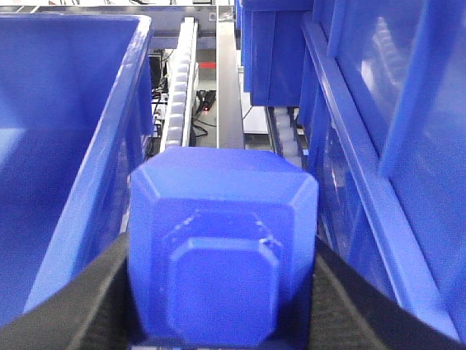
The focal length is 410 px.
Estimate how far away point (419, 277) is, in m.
0.23
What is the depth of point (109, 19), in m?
0.52
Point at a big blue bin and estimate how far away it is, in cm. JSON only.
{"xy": [273, 5], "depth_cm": 54.9}
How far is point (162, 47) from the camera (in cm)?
102.3
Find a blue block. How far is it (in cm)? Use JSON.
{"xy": [222, 222], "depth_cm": 8.9}
